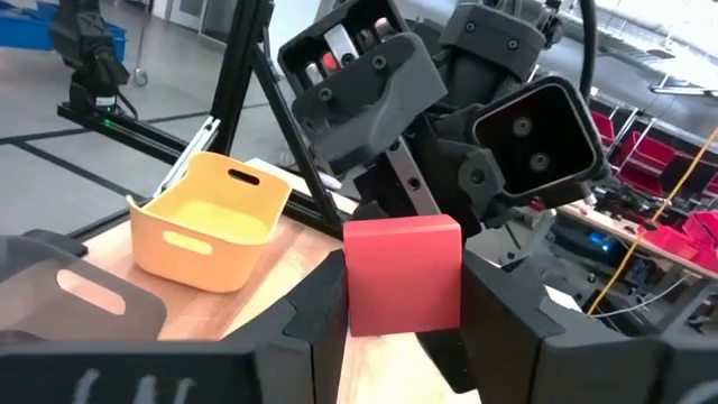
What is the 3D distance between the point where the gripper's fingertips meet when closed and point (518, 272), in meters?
0.065

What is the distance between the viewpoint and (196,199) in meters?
0.503

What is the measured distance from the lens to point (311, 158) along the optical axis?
0.568 m

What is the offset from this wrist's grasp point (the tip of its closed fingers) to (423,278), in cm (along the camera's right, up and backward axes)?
(0.5, 0.0, 1.9)

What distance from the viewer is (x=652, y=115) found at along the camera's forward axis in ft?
12.907

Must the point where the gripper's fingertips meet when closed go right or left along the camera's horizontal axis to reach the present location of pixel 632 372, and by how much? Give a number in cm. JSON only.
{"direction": "right", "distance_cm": 2.1}

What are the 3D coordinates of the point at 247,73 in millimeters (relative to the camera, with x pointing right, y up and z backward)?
(-167, 192, -535)

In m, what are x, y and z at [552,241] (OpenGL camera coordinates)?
(1.560, -0.313, -2.922)

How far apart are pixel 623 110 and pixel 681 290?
1988 millimetres

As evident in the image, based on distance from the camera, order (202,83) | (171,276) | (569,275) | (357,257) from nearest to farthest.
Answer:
(357,257) → (171,276) → (569,275) → (202,83)

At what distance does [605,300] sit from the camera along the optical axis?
8.888ft

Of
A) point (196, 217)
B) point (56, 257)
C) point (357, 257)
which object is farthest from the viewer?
point (196, 217)

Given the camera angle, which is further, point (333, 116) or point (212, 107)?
point (212, 107)

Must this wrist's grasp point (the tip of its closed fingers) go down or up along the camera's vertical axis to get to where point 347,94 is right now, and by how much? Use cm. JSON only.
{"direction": "up", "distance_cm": 6.2}

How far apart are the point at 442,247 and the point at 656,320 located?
3685mm

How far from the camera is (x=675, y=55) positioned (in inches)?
147.38

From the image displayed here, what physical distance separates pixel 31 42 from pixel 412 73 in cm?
392.2

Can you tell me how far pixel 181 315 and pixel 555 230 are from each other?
303.8 centimetres

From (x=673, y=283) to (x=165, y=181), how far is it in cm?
367.5

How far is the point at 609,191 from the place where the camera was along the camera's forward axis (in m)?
2.365

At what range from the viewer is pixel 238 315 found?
1.217 feet

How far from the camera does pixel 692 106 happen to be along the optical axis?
3774mm

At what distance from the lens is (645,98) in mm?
3928

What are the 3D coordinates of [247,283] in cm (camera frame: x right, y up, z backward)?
(-13.1, -9.3, -41.9)

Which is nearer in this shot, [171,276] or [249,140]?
[171,276]

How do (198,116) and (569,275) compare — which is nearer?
(569,275)

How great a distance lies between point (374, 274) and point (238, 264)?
308 millimetres
